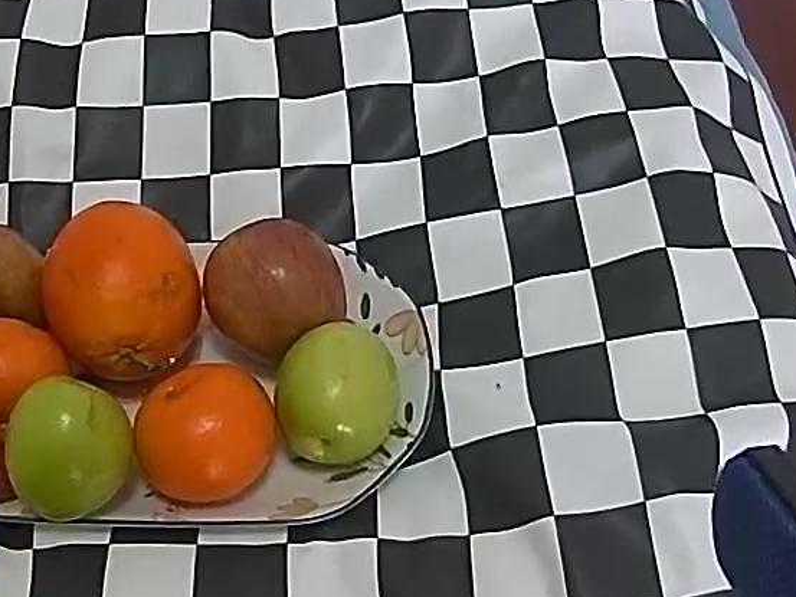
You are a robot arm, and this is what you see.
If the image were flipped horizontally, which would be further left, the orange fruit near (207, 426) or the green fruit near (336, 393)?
the green fruit
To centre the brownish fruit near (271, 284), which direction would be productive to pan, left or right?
left
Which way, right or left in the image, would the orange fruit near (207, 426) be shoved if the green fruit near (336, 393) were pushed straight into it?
left
